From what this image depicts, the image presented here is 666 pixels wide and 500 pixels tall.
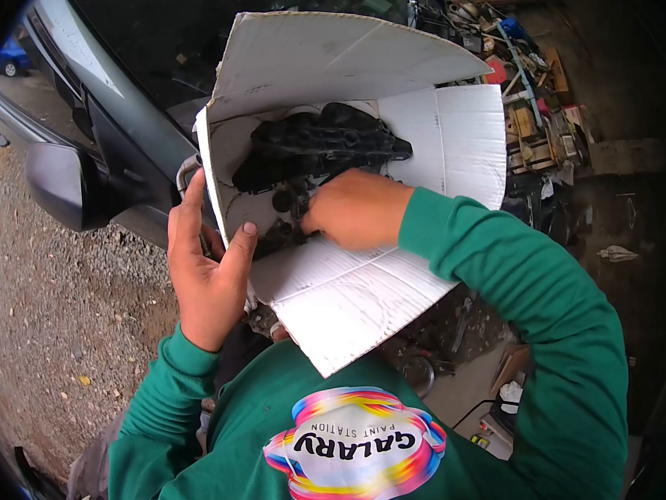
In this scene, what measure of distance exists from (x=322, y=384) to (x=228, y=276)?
17.6 cm

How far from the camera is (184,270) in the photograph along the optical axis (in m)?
0.20

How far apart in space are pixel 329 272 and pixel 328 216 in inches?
2.84

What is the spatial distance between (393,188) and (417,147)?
0.629ft

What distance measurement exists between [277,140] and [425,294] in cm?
25.5

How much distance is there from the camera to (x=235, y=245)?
0.728 ft

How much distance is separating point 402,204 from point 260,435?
0.934ft

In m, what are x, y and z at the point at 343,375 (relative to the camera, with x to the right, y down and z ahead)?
(0.013, 0.164, 0.308)

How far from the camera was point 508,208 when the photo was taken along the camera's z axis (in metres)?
1.79

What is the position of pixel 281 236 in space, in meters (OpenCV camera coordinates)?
(-0.080, -0.021, 0.390)

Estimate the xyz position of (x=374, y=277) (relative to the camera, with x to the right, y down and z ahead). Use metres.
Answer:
(0.048, 0.032, 0.295)

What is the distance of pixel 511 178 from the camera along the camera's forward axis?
1939 millimetres

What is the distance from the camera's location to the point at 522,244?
0.19 m

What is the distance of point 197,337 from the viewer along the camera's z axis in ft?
0.69

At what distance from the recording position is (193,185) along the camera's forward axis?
0.709 feet

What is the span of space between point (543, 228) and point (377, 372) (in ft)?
8.86

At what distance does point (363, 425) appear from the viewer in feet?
0.77

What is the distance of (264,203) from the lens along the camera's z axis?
0.37 metres
